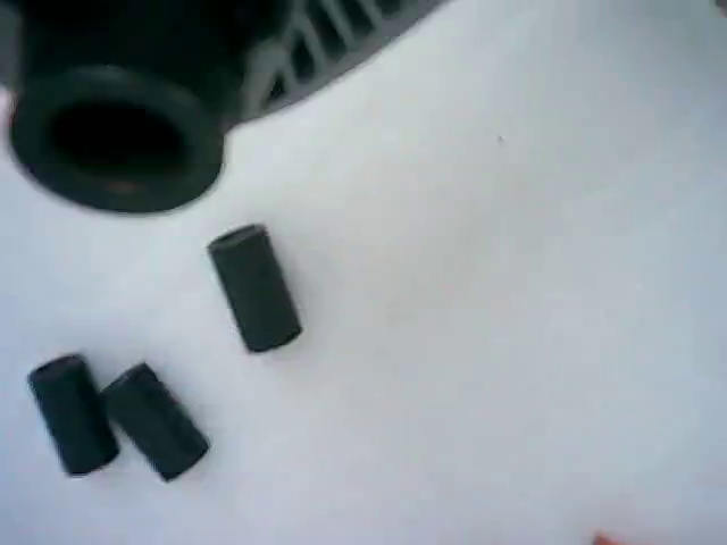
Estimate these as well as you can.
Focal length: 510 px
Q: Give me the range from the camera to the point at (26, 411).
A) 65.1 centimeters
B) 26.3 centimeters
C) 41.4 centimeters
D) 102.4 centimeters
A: B) 26.3 centimeters
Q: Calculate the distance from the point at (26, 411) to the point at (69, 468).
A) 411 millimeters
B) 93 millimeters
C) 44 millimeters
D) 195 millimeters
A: C) 44 millimeters
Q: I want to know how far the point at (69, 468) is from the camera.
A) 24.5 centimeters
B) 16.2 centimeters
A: A) 24.5 centimeters
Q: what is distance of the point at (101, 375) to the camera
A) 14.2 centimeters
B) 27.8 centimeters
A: B) 27.8 centimeters
